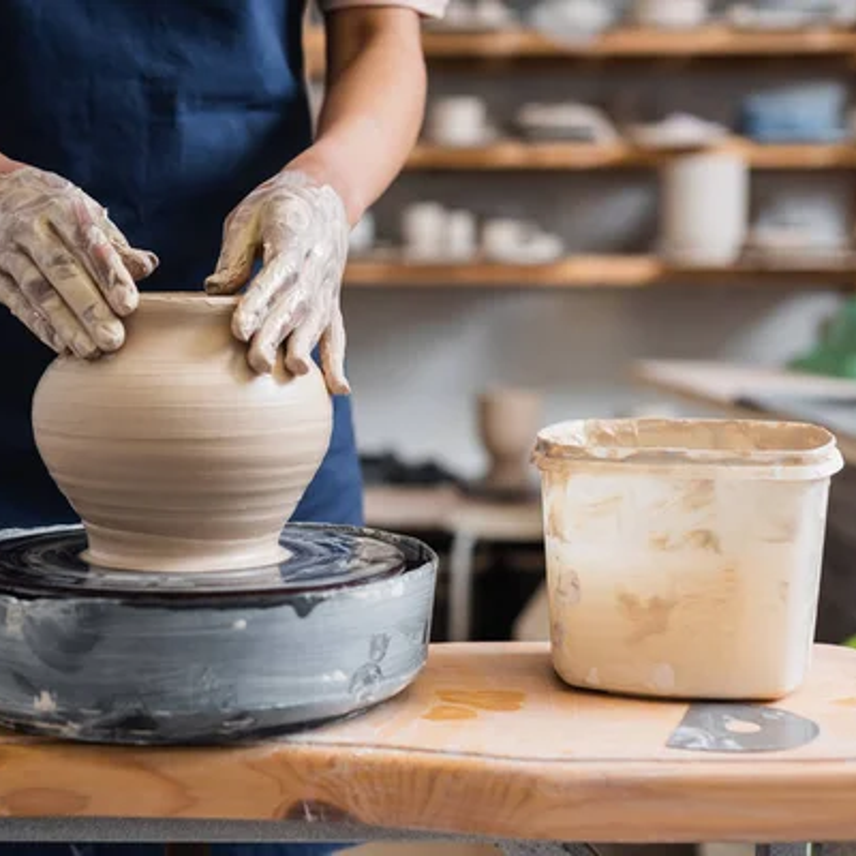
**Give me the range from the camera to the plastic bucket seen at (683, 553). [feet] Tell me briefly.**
Measured from the camera, the plastic bucket seen at (683, 553) is 4.1 feet away.

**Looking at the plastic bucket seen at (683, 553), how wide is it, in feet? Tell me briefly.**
The real-world width of the plastic bucket seen at (683, 553) is close to 0.5 feet.

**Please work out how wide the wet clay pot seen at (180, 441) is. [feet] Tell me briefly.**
The width of the wet clay pot seen at (180, 441) is 0.5 feet.

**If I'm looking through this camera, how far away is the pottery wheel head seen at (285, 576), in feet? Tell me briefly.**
The pottery wheel head seen at (285, 576) is at a depth of 4.0 feet.

